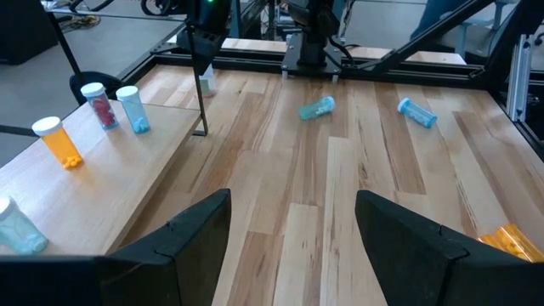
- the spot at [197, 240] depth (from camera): 0.07 metres
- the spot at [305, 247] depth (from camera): 0.30 metres
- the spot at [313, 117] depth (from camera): 0.49 metres
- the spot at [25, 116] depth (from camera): 1.98 metres
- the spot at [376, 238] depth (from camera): 0.09 metres
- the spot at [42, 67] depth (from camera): 2.52 metres
